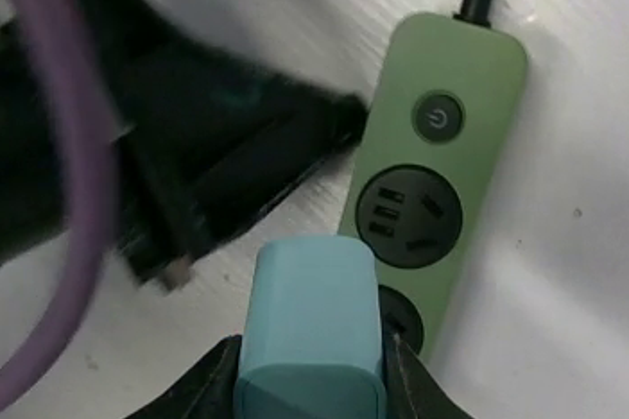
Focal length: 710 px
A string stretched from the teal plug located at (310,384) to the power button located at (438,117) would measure 5.1 inches.
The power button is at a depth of 8.9 inches.
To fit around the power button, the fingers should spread 0.6 inches.
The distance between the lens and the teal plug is 4.8 inches.
